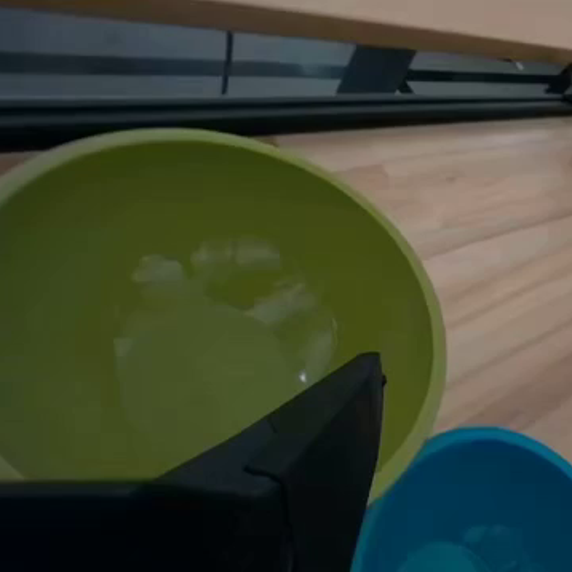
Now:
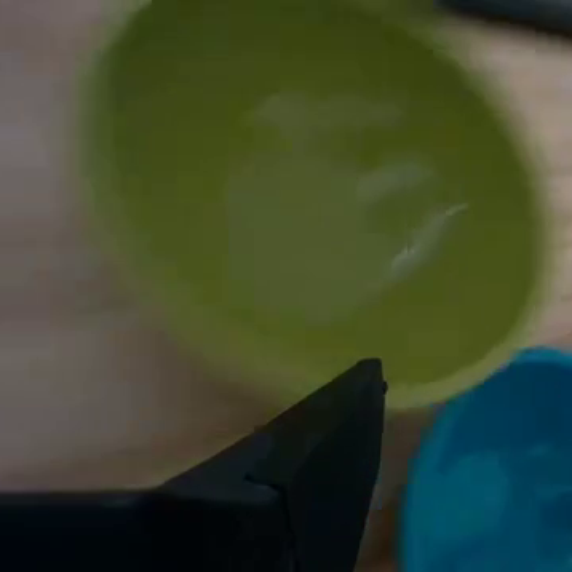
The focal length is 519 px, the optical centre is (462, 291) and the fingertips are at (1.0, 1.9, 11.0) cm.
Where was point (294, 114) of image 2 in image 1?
[173, 266]
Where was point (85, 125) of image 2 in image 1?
out of view
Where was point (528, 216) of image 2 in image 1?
[416, 306]
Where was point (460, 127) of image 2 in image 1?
[340, 235]
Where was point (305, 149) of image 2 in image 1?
[191, 296]
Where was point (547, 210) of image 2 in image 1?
[432, 292]
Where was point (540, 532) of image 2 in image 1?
out of view
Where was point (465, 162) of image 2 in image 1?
[352, 266]
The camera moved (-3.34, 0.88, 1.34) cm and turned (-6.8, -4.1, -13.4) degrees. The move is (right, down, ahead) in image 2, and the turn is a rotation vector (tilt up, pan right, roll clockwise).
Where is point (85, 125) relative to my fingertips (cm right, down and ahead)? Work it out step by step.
Match in image 1: out of view, so can't triangulate
Depth ≈ 15.6 cm
Right of the camera ≈ -11.5 cm
Down from the camera ≈ -5.1 cm
From the fingertips = (right, down, depth) − fingertips = (-11.5, -5.1, 15.6) − (1.0, 1.9, 11.0) = (-12.5, -7.0, 4.6) cm
Between the fingers? no
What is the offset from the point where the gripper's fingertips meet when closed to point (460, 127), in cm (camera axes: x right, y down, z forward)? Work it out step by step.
Match in image 1: (340, 235)
Lens distortion: small
Without the rotation = (340, 235) rotated by (6.8, 4.1, 13.4) degrees = (400, 150)
Shift in x = 400 − 460 = -60 px
Pixels from centre = 400 − 462 = -62 px
Depth = (focal length × move right − pixels from centre × move ahead) ÷ shift = (519 × (-3.34) − (-62) × 1.34) ÷ (-60) = (-1733.46 − (-83.08)) ÷ (-60) = -1650.38 ÷ (-60) = 27.5 cm
Right of the camera = (x − centre x) × depth ÷ focal length = (460 − 462) × 27.5 ÷ 519 = -0.1 cm
Down from the camera = (y − centre y) × depth ÷ focal length = (127 − 291) × 27.5 ÷ 519 = -8.7 cm
From the fingertips = (right, down, depth) − fingertips = (-0.1, -8.7, 27.5) − (1.0, 1.9, 11.0) = (-1.1, -10.6, 16.5) cm
Between the fingers? no
